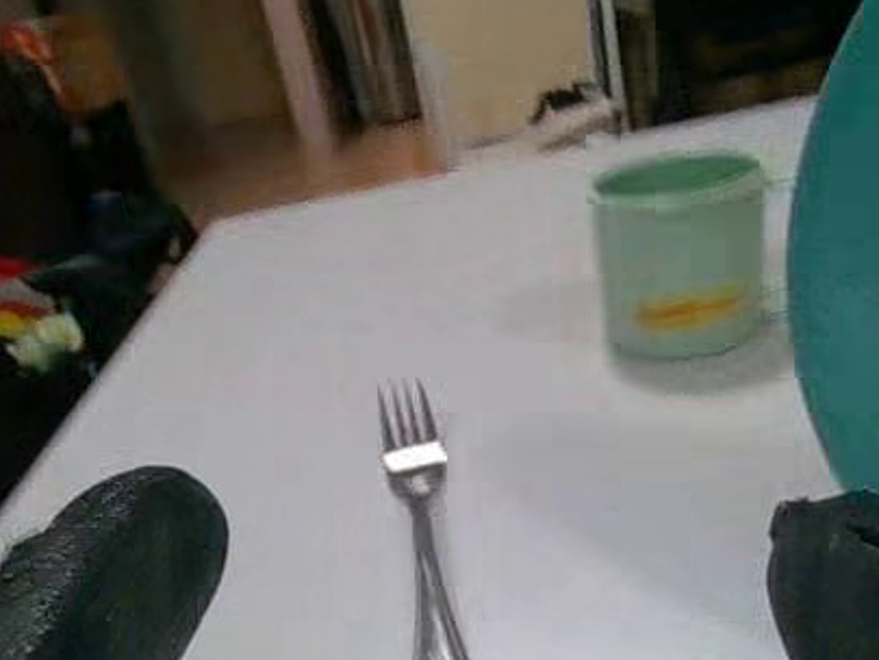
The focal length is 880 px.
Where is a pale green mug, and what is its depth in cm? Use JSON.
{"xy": [678, 252], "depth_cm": 39.3}
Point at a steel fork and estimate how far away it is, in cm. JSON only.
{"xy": [428, 580], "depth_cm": 32.5}
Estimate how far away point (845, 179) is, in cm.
19.8
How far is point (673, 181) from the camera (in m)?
0.44
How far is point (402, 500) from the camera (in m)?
0.37
